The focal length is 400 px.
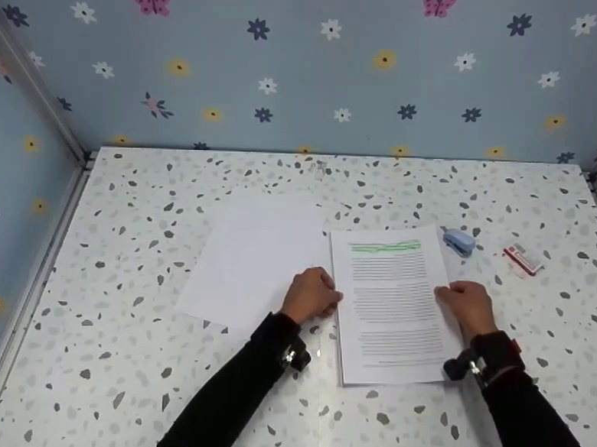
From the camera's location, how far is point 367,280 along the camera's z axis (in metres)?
0.750

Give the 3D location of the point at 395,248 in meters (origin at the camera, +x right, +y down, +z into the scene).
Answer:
(0.192, 0.049, 0.789)

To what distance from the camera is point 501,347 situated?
57.3 centimetres

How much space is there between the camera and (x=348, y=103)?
81.8 cm

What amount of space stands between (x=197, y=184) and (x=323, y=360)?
0.457 metres

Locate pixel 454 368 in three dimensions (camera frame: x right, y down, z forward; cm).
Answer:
(24.3, 22.6, 61.4)

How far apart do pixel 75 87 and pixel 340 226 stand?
1.954 ft

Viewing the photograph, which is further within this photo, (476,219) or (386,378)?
(476,219)

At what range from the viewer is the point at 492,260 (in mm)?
779

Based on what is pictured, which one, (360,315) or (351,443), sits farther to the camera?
(360,315)

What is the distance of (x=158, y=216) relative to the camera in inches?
32.87

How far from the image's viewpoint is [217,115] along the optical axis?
860 millimetres

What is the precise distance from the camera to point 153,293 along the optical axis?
0.745m

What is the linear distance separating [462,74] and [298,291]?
50.5cm

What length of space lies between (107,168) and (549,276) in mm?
944

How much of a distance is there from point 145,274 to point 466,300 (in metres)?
0.573

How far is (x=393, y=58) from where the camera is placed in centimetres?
73.3

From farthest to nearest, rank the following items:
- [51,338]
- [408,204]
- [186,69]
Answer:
[408,204], [186,69], [51,338]

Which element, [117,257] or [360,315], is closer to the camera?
[360,315]

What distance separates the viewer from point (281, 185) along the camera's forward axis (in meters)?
0.879

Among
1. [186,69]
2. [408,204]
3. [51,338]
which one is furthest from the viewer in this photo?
[408,204]

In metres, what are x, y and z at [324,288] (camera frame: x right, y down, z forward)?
(0.045, 0.112, 0.687)

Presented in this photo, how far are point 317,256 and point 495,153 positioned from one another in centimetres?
48.2
